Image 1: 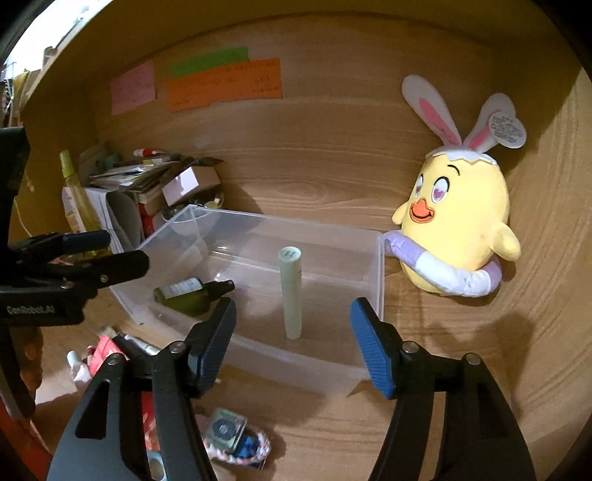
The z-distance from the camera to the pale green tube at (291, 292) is 16.6 cm.
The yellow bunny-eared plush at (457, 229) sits 18.1 cm from the camera.
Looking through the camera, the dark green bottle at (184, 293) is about 21.1 cm away.
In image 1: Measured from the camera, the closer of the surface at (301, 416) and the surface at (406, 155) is the surface at (301, 416).
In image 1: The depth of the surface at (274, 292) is 27.1 cm.
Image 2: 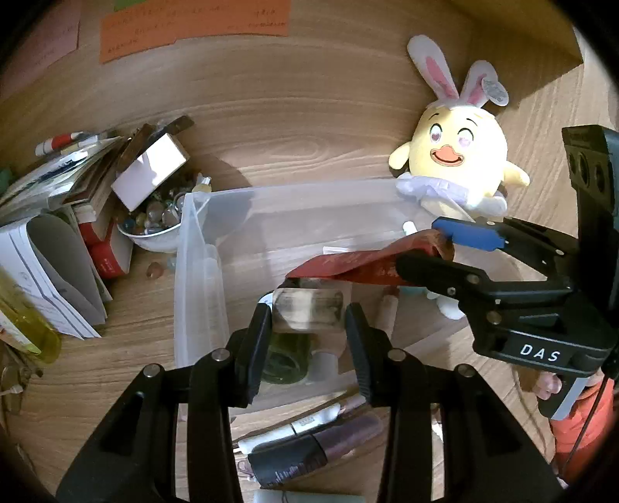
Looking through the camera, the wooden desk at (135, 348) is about 15.1 cm away.
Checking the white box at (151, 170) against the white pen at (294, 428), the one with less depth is the white pen.
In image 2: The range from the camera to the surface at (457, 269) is 10.2 cm.
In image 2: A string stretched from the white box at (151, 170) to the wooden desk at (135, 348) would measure 15.5 cm.
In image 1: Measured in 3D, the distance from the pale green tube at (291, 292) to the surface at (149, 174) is 28.9 cm.
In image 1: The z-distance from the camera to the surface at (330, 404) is 16.1 cm.
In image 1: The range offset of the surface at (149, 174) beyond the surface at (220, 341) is 20.2 cm.
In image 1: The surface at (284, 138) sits 31.8 cm from the camera.
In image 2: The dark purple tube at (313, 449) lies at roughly 10.4 cm from the camera.
